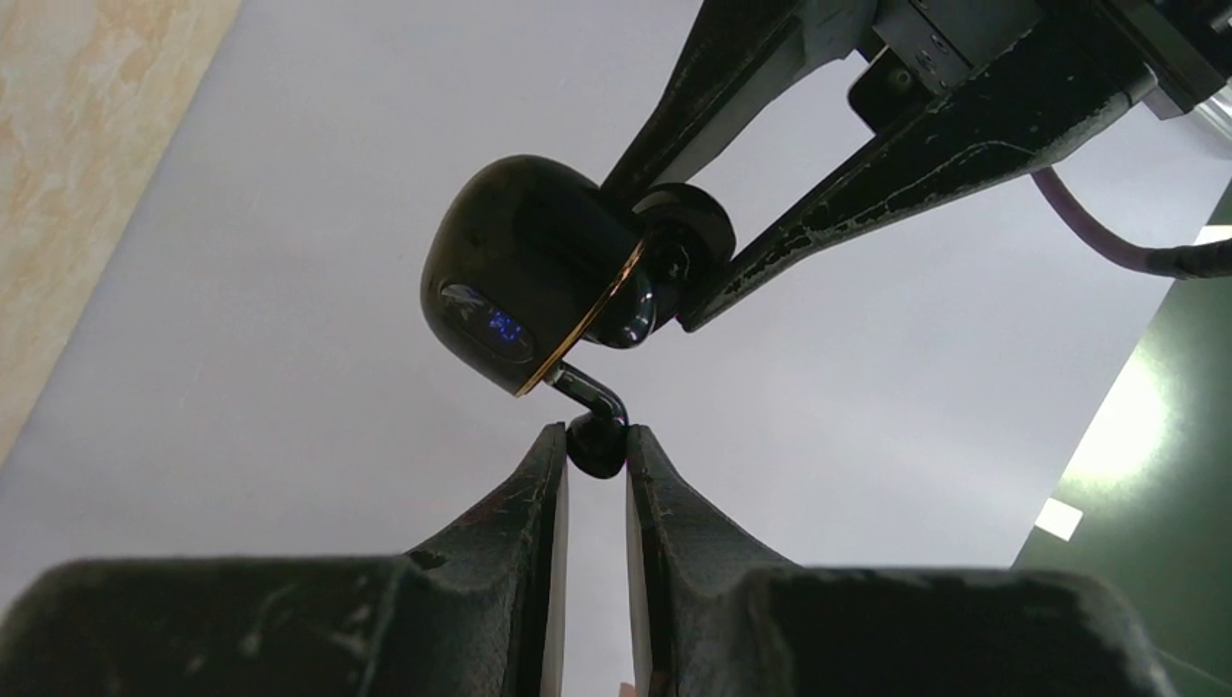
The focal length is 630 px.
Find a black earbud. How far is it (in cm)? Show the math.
Position in the image: (596, 447)
Opposite edges: (580, 370), (609, 478)
Size in pixels = √((609 - 580)² + (478 - 370)²) = 112 px
Actual size ≈ 2.6 cm
Depth = focal length · actual size / size in pixels = 630 · 2.6 / 112 = 14.6 cm
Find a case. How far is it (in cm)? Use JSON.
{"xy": [531, 298], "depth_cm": 10.6}
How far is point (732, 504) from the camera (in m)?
0.629
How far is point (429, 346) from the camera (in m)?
0.541
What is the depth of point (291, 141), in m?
0.495
